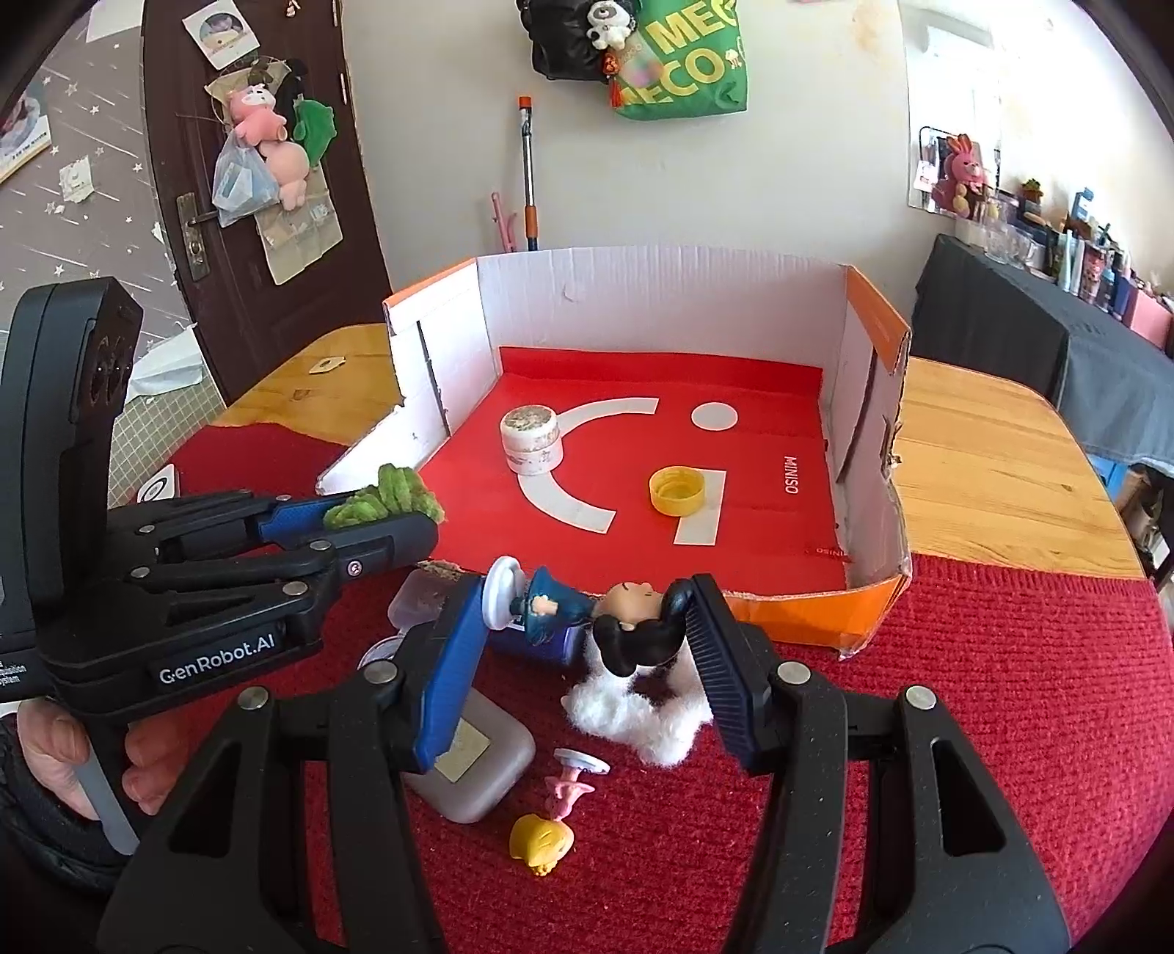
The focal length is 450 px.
check: width of the yellow cap < 20 mm? Answer yes or no. -> no
Roughly how far is the box at 661,294 from the yellow cap at 677,490 in the actual scene? Answer in a sentence. -> The vector from the box to the yellow cap has a length of 146 mm.
How far is the grey case at 485,764 away from the small figurine at 566,606? Answer in a sentence. -> As the crow flies, the grey case to the small figurine at 566,606 is 78 mm.
I'm trying to tell which is farther from the camera, the small figurine at 566,606 or the white jar. Answer in a sentence. -> As for the small figurine at 566,606 and the white jar, the farther away is the white jar.
What depth does the camera see the grey case at? Answer in a sentence. -> The grey case appears at a camera distance of 132 mm.
